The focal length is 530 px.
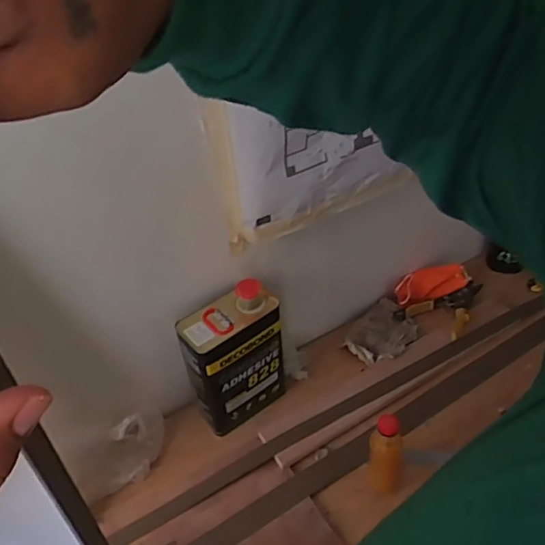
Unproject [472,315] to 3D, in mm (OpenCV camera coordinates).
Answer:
(422, 90, 1112)

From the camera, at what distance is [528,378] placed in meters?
1.020

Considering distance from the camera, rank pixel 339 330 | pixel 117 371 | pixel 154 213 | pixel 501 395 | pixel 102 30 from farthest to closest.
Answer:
pixel 339 330
pixel 501 395
pixel 117 371
pixel 154 213
pixel 102 30

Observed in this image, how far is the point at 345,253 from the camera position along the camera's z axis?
103.2cm

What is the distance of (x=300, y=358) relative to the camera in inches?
41.23

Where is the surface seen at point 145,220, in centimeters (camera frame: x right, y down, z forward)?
(-19.5, -8.0, 80.9)

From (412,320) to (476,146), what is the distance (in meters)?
0.863

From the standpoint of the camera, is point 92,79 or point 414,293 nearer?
point 92,79

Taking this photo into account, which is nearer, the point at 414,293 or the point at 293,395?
the point at 293,395

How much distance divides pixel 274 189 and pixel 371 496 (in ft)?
1.751

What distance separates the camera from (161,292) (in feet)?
2.911

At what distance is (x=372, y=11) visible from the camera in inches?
9.08

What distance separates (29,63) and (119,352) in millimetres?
789

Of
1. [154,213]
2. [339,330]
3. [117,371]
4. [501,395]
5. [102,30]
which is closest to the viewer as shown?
[102,30]

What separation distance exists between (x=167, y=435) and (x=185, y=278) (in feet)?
1.024

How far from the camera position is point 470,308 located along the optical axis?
1.136 m

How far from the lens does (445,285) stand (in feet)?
3.850

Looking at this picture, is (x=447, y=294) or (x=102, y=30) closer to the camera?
(x=102, y=30)

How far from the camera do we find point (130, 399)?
923mm

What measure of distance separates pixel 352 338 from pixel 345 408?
6.22 inches

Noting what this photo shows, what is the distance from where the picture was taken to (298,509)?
2.798 feet

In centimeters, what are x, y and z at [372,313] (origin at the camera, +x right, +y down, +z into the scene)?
(21.6, 8.9, 114.2)

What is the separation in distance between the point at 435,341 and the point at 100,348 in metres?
0.652
